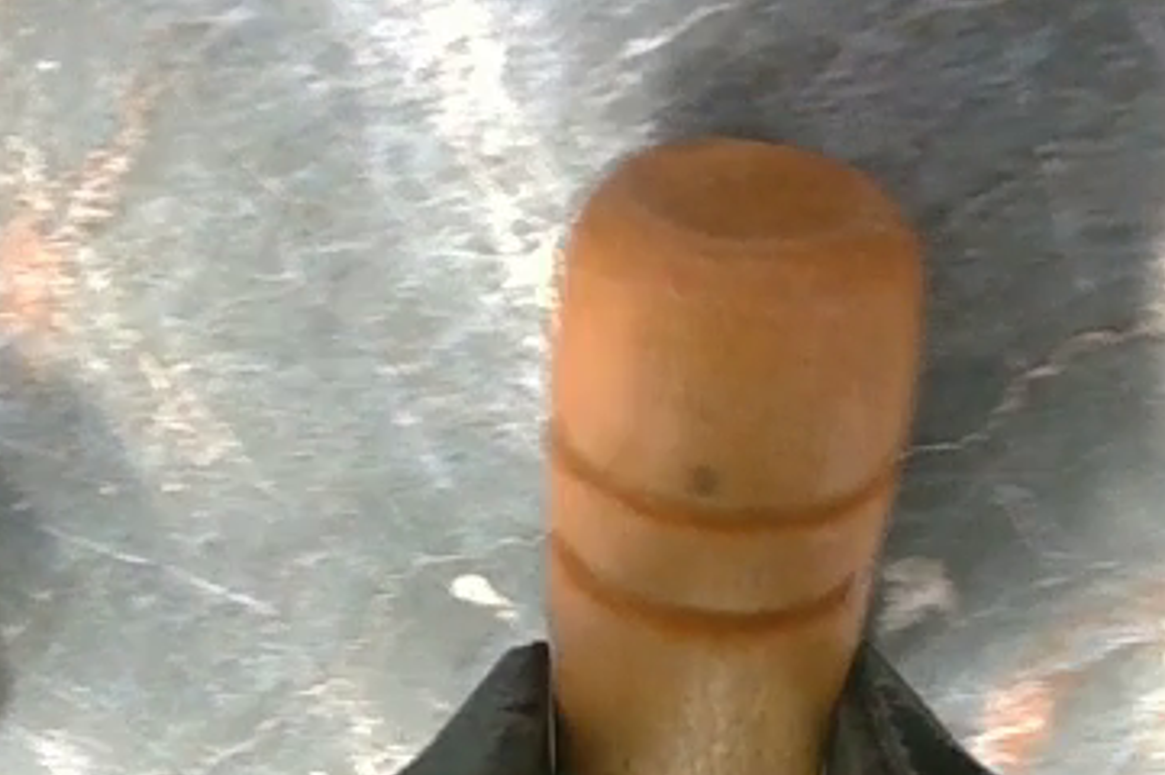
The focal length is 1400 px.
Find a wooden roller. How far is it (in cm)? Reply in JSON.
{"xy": [734, 376], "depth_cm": 9.8}
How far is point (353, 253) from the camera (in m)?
0.129
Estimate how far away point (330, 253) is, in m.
0.130
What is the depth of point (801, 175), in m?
0.103
